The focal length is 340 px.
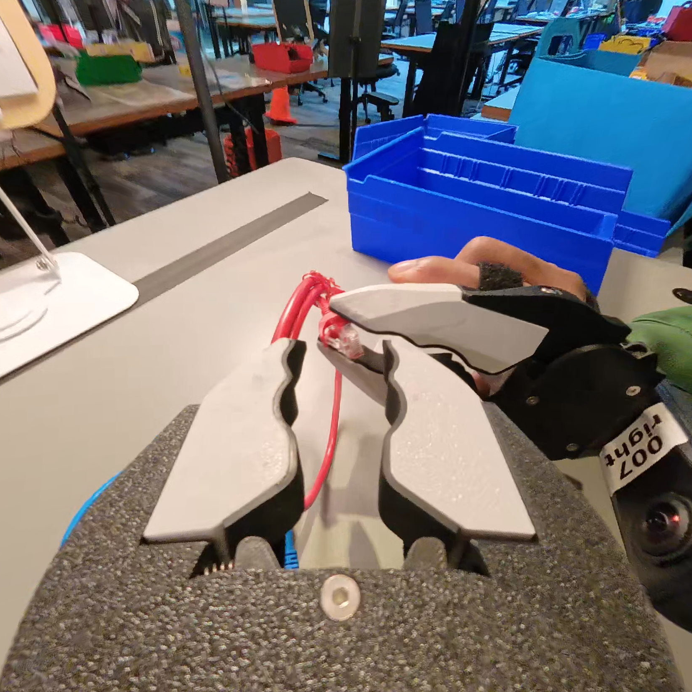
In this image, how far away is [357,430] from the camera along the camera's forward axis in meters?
0.272

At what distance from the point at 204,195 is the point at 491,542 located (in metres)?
0.651

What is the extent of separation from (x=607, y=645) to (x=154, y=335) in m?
0.380

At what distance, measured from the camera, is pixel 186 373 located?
0.309m

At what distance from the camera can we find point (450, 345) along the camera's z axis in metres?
0.148

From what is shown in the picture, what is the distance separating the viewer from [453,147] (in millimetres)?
517

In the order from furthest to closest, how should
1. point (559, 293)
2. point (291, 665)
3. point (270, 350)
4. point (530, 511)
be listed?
1. point (559, 293)
2. point (270, 350)
3. point (530, 511)
4. point (291, 665)

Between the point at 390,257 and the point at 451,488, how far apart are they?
15.89 inches

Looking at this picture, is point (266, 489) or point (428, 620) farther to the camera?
point (266, 489)

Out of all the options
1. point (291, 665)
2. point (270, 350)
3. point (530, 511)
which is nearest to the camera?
point (291, 665)

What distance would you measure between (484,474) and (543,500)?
1.2 cm

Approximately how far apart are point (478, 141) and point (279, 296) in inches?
14.21

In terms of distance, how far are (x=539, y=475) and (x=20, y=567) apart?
0.957 feet

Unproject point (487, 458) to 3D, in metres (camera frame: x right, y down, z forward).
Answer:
(0.032, 0.026, 0.076)

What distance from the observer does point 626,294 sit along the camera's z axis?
1.372 ft

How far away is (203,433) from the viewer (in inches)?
3.19

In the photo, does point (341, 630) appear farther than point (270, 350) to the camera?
No

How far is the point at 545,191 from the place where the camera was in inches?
18.80

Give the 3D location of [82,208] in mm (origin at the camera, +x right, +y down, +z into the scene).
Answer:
(-1287, -660, 1681)

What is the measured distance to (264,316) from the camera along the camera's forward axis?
0.368 m

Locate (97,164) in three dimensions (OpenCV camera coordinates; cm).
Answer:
(-221.6, -159.2, 310.0)

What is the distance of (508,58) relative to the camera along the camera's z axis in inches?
173.16

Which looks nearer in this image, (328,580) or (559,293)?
(328,580)
